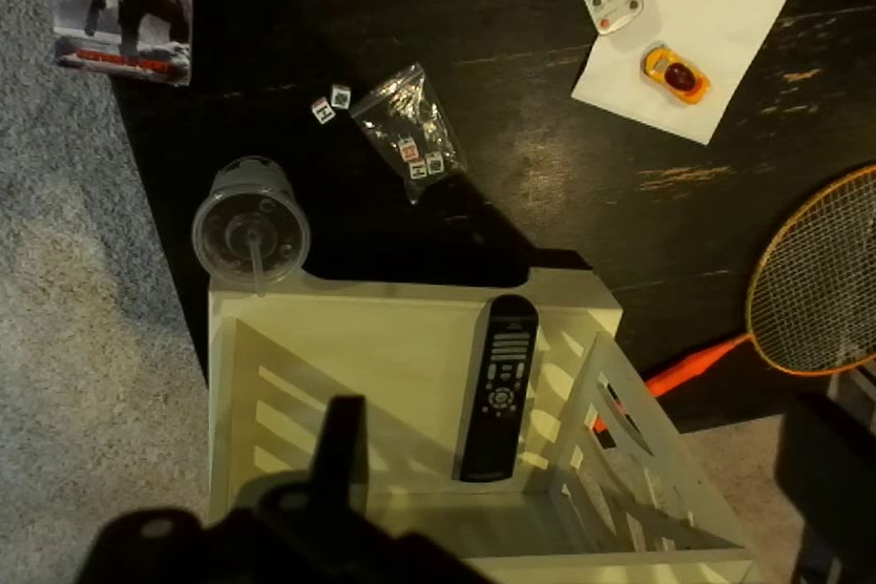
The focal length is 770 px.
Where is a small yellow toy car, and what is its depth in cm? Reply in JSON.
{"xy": [670, 70], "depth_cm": 75.5}
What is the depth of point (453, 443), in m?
0.865
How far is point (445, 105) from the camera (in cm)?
74.4
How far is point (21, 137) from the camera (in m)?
1.420
